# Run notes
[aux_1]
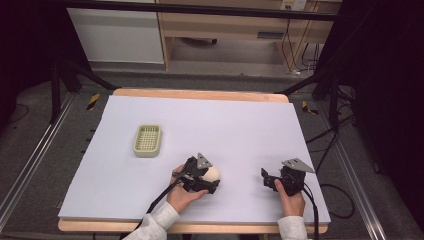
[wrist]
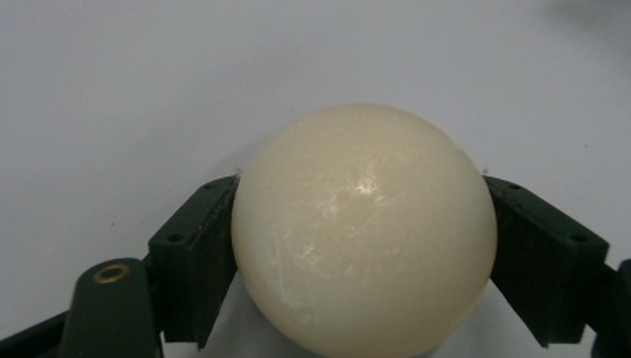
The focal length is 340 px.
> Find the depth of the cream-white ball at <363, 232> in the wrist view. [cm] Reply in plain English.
About 6.7 cm.
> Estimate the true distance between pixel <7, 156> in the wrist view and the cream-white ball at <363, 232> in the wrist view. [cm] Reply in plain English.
Roughly 13.1 cm in a straight line.
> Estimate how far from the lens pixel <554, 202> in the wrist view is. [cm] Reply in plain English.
The camera is 11.9 cm from pixel <554, 202> in the wrist view.
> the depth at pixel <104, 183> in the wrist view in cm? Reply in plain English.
Approximately 11.8 cm.
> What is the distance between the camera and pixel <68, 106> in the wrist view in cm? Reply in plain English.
I'd say 13.1 cm.
